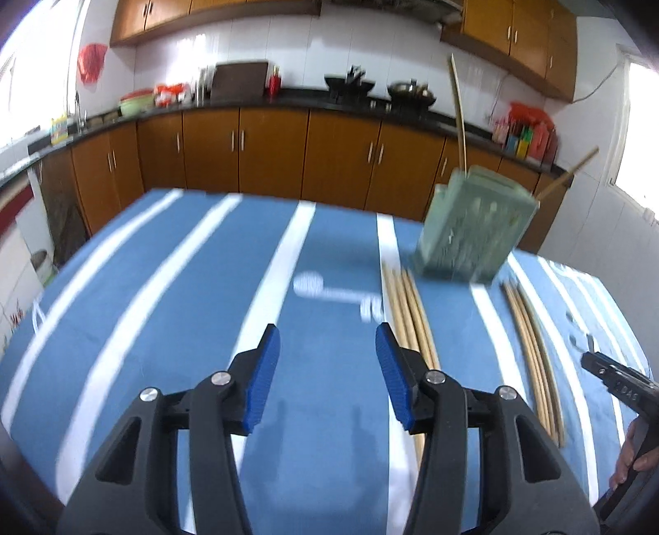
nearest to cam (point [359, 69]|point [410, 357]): Point [410, 357]
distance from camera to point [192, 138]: 1.200 m
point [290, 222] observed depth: 0.375 m
